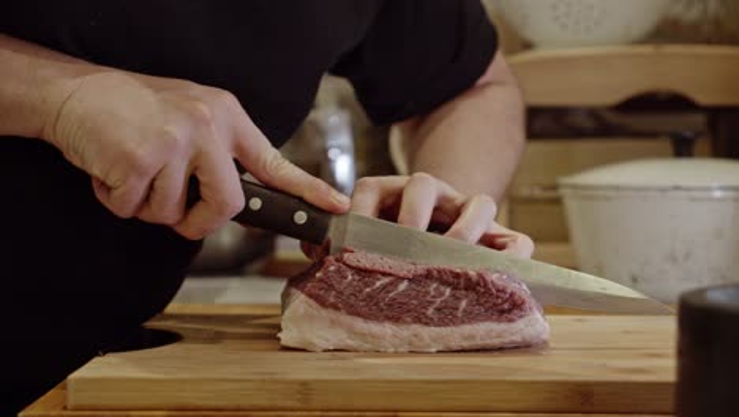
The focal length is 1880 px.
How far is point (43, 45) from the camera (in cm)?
115.1
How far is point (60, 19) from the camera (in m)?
1.15
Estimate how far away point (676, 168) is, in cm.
150.1
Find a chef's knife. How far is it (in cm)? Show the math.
Pixel: (436, 253)
Opposite edges: (247, 202), (670, 313)
Apparent span = sqrt((670 - 247)^2 + (313 - 202)^2) = 437 px
Real span: about 27.1 cm
Depth = focal length * real span / apparent span = 1880 * 27.1 / 437 = 116.6 cm
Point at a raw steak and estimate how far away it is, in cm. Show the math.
Pixel: (408, 307)
Opposite edges: (285, 300), (540, 313)
Apparent span = sqrt((540 - 285)^2 + (313 - 300)^2) = 255 px
Real span: about 15.4 cm
Depth = focal length * real span / apparent span = 1880 * 15.4 / 255 = 113.5 cm
